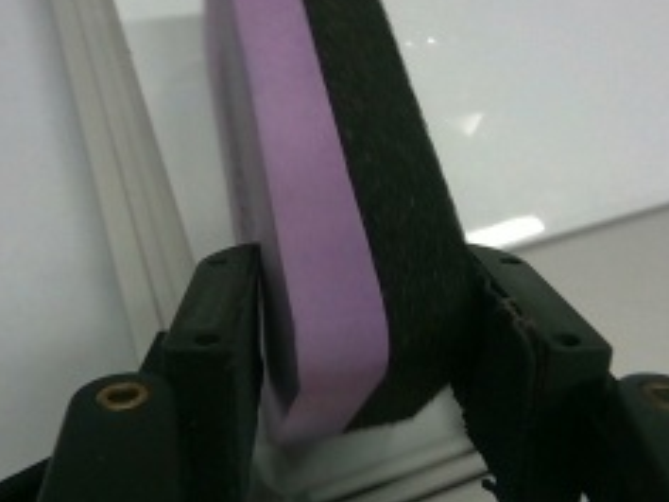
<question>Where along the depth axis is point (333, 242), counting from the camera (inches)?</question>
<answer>Approx. 3.3 inches.</answer>
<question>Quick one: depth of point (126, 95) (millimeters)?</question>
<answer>Approx. 159 millimeters.</answer>
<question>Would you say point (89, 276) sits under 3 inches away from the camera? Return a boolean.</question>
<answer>False</answer>
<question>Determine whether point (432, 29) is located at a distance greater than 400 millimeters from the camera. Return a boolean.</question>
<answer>False</answer>
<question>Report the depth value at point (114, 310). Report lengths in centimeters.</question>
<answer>Approx. 13.8 centimeters.</answer>
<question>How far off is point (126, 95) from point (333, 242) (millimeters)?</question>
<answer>Approx. 102 millimeters.</answer>
